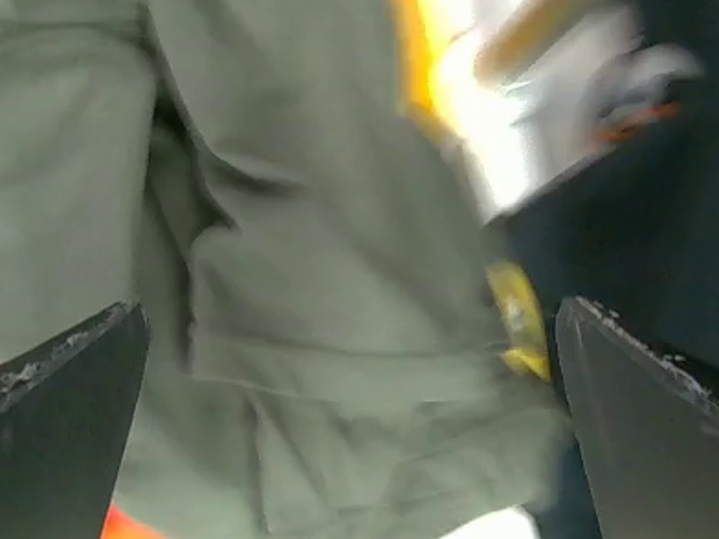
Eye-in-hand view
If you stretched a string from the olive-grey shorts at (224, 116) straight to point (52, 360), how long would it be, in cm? 18.0cm
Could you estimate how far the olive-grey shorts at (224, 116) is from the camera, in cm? 27.3cm
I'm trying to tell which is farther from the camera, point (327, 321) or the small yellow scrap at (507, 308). The small yellow scrap at (507, 308)
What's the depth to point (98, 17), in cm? 26.4cm
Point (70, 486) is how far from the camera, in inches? 4.4in
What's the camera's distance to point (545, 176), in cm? 41.7cm
